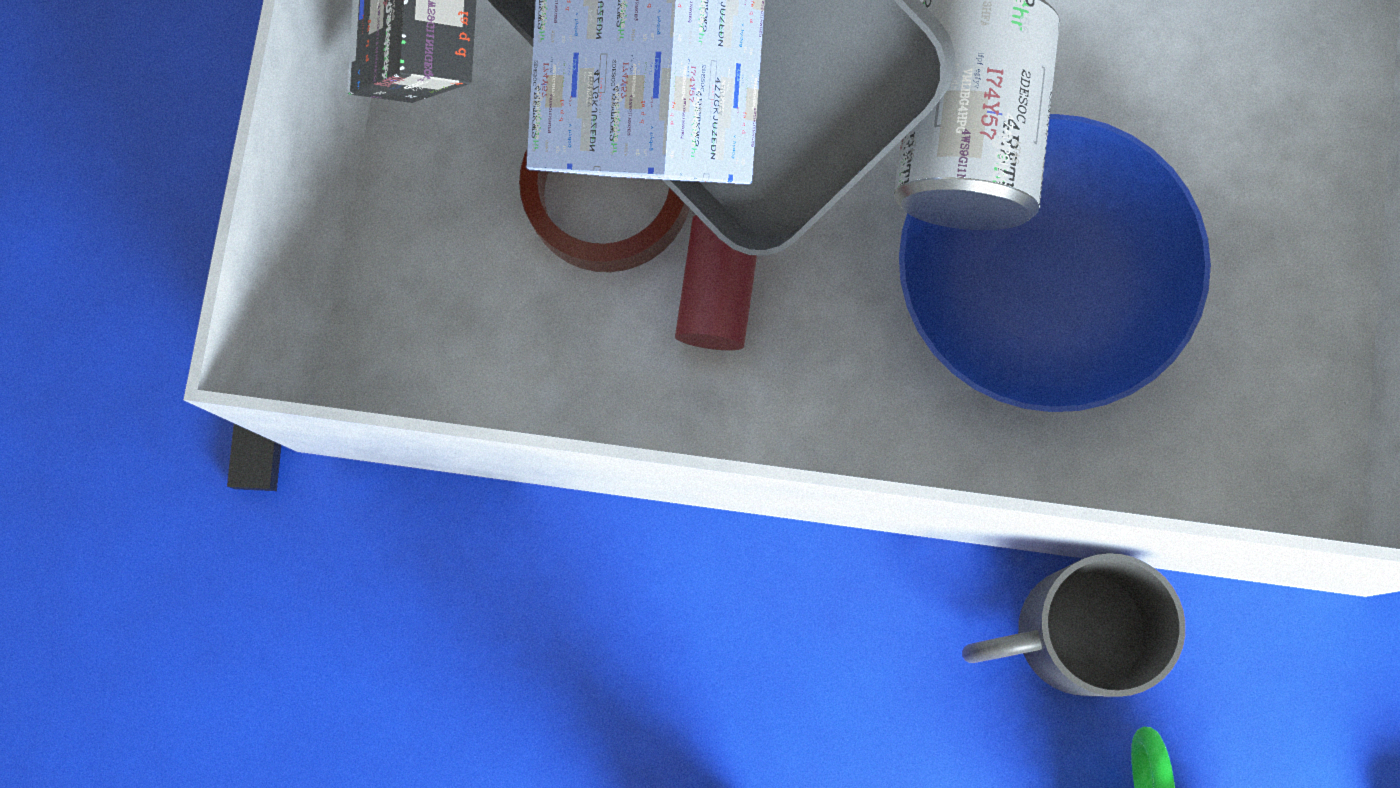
the can at x=984, y=119 camera depth = 794 mm.
viewer distance to the surface at x=629, y=89 = 727 mm.
the mug at x=1096, y=628 depth from viewpoint = 872 mm.
sensor-to-cylinder at x=714, y=292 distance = 881 mm.
lens-to-bowl at x=1067, y=278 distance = 904 mm.
the bowl at x=1067, y=278 to the mug at x=1096, y=628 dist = 195 mm.
